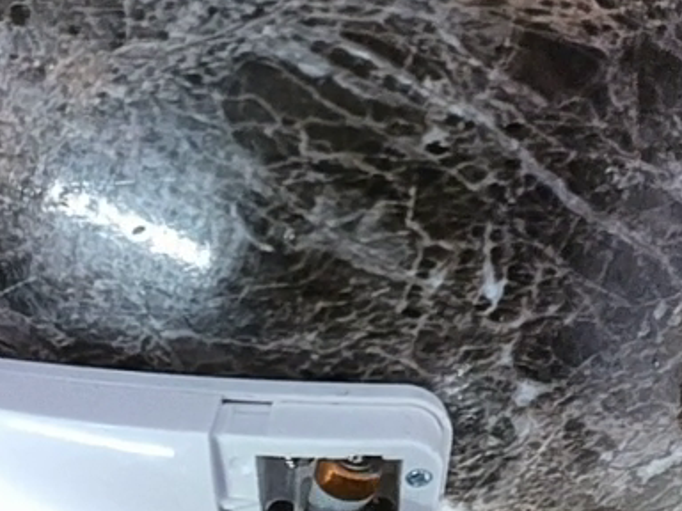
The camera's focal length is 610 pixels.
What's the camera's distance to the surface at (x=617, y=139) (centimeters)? 8.0 centimeters
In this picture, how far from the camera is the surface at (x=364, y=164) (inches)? 3.3 inches
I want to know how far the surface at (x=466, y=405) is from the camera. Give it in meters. 0.099 meters
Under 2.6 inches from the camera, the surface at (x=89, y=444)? no
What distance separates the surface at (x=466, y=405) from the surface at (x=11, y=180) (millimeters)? 83 millimeters
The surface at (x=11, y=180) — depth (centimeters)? 8.6 centimeters
